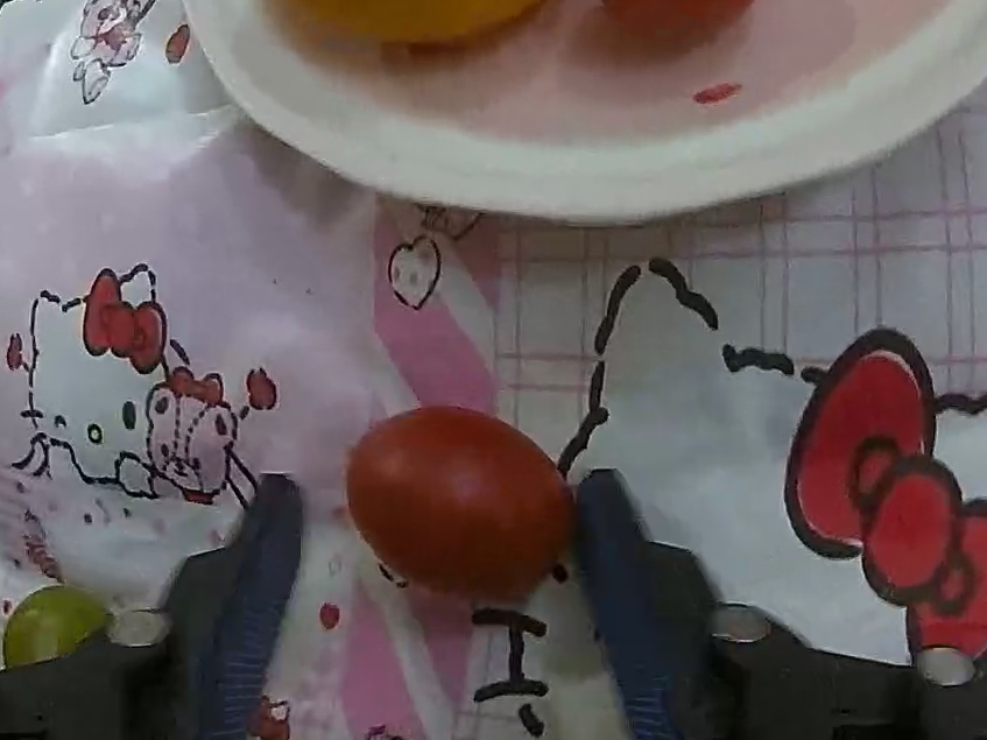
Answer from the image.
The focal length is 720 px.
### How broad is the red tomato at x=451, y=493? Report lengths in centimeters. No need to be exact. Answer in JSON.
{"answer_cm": 4}

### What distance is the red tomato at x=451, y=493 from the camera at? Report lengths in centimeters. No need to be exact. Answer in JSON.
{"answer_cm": 11}

